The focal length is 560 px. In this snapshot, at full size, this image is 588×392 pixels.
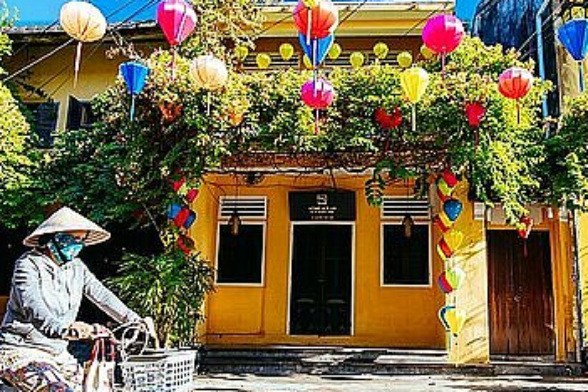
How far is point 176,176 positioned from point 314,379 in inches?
159

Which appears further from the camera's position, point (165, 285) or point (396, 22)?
point (396, 22)

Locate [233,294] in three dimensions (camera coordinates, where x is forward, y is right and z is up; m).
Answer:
(12.07, -1.29, -2.11)

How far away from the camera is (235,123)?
8.92 m

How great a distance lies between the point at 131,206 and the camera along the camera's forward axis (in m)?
9.82

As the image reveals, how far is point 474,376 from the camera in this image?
370 inches

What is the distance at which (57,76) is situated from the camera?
14.6 metres

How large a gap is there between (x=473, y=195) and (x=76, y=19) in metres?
7.15

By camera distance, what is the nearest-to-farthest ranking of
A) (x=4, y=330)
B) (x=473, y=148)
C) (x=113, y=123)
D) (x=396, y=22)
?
(x=4, y=330), (x=473, y=148), (x=113, y=123), (x=396, y=22)

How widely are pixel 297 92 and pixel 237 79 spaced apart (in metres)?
1.01

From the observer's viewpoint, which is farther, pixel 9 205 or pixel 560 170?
pixel 9 205

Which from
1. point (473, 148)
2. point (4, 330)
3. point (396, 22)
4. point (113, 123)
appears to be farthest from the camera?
point (396, 22)

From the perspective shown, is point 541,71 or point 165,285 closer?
point 165,285

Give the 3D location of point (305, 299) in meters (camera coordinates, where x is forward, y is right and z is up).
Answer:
(11.93, 0.26, -2.21)

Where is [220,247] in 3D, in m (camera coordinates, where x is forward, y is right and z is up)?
(12.37, -1.60, -1.13)

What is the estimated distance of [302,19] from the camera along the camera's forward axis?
753 centimetres

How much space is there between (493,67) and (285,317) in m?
6.40

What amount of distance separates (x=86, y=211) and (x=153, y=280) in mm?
2256

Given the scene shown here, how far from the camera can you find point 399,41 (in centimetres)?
1345

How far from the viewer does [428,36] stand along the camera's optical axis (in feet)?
24.0

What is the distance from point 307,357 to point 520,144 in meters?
5.33

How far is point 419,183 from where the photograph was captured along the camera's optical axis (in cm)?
995

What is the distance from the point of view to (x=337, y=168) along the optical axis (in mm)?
10544
